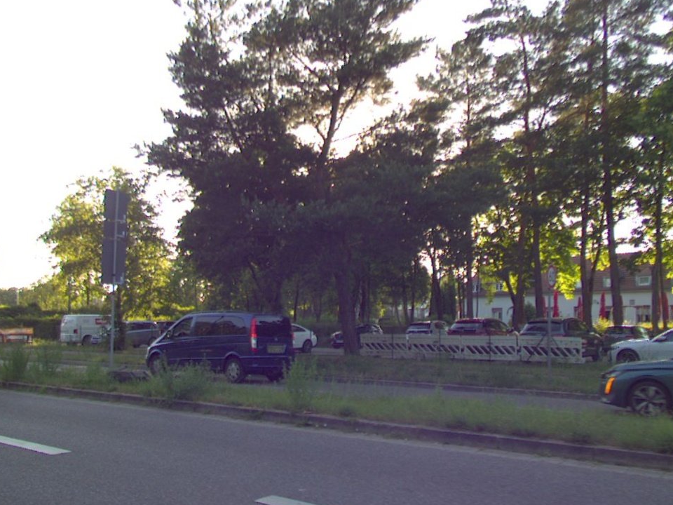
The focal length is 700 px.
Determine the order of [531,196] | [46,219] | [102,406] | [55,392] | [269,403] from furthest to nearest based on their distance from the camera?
[46,219] → [531,196] → [55,392] → [102,406] → [269,403]

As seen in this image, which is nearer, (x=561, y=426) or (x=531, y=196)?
(x=561, y=426)

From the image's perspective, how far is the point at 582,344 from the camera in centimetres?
2351

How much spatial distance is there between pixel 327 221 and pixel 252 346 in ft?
13.9

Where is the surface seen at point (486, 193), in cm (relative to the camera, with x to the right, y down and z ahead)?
(467, -177, 2266)

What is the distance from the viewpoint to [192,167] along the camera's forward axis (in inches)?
939

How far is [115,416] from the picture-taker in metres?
10.4

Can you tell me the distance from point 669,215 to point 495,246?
32.6 ft

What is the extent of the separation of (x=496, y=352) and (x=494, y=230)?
59.5ft

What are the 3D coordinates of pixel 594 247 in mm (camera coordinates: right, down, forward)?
(15958, -184, 45009)

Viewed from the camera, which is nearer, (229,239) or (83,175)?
(229,239)

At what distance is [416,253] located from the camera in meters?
21.7

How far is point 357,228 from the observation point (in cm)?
2038

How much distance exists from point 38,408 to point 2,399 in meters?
2.09

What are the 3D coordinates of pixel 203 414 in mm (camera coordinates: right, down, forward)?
(-2046, 2408, 10497)

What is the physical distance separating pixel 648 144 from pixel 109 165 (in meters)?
25.7

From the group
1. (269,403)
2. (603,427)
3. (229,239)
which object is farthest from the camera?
(229,239)

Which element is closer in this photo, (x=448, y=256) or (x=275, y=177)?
(x=275, y=177)

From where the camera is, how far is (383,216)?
20.1 meters

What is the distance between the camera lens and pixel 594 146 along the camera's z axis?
1338 inches

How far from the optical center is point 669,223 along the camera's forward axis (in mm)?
45013

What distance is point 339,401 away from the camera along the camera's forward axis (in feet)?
33.9

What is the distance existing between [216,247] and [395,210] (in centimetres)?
813
